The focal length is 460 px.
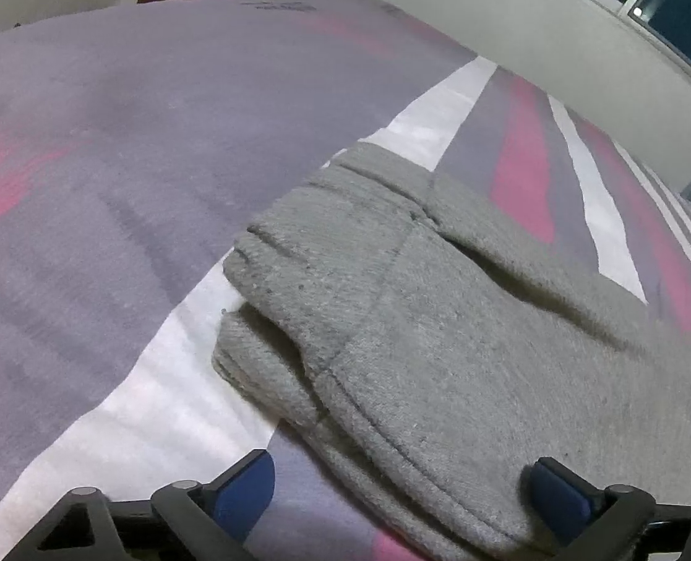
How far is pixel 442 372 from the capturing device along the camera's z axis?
145mm

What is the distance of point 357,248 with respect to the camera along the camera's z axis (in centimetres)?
16.2

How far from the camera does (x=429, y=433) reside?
128 mm

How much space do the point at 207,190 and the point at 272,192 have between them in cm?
3.2

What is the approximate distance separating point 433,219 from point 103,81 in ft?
0.708

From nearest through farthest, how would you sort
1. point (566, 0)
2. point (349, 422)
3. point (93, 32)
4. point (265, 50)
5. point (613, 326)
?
point (349, 422)
point (613, 326)
point (93, 32)
point (265, 50)
point (566, 0)

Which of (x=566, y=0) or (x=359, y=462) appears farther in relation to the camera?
(x=566, y=0)

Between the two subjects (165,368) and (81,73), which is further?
(81,73)

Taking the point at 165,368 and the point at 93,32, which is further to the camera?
the point at 93,32

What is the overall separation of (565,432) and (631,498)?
0.073 meters

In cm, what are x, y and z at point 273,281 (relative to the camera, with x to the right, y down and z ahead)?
(-2.1, 0.0, 13.7)

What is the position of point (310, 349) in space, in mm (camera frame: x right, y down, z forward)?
(-10, 19, 130)

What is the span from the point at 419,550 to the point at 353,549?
0.069 ft

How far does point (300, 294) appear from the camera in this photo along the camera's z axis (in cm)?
13.7

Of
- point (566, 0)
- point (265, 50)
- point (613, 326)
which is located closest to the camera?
point (613, 326)

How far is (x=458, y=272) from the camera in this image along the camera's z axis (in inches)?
7.14

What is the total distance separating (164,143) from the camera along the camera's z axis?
0.213 metres

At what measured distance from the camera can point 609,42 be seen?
146.5 cm

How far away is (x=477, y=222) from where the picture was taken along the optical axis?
209 millimetres

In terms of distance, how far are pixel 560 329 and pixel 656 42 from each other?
1.952m

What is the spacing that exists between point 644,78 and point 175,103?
76.68 inches

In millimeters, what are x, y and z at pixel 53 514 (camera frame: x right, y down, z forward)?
(-65, 45, 75)

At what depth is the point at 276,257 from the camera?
0.473 ft
